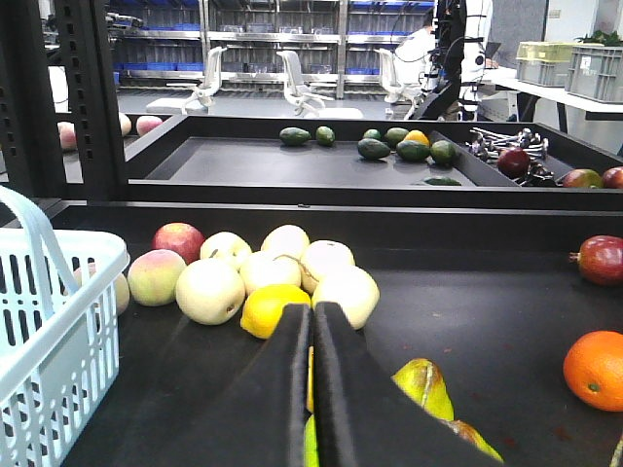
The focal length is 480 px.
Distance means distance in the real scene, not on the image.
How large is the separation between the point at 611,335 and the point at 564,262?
1.099 ft

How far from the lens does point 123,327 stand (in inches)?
23.81

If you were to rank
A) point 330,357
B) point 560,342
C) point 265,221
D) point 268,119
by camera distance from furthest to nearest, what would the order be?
1. point 268,119
2. point 265,221
3. point 560,342
4. point 330,357

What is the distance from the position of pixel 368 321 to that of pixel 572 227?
0.426 m

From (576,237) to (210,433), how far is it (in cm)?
88.3

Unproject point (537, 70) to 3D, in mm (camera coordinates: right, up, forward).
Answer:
(1199, 784, 2548)

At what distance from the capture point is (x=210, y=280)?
588 millimetres

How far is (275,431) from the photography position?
2.58 inches

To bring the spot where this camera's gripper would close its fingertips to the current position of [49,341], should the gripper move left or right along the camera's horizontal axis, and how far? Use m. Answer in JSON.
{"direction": "left", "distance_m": 0.185}

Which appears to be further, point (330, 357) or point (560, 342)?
point (560, 342)

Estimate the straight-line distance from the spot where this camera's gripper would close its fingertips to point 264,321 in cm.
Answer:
45.0

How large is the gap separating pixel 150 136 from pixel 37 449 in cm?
99.2

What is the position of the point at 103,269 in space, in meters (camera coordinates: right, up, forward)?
(-0.182, -0.045, 0.428)

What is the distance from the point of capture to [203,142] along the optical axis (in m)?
1.490

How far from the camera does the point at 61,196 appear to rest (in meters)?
0.900

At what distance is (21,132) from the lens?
2.671 feet

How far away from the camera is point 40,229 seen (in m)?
0.345

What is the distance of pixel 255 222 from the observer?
0.817 meters

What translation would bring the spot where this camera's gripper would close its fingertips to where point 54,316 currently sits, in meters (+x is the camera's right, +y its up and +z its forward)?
(-0.188, -0.042, 0.238)

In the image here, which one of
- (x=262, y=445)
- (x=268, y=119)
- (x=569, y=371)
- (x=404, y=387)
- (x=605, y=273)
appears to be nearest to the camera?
(x=262, y=445)

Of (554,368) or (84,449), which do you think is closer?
(84,449)

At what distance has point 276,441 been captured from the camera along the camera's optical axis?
63 mm

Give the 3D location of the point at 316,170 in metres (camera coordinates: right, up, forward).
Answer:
(0.018, 0.126, 1.244)

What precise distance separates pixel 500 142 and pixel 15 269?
132.3 centimetres

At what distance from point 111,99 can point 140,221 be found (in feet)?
0.717

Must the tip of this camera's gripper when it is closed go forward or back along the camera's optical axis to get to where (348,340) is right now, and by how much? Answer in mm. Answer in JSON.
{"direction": "back", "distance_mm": 24}

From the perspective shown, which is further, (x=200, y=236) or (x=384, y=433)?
(x=200, y=236)
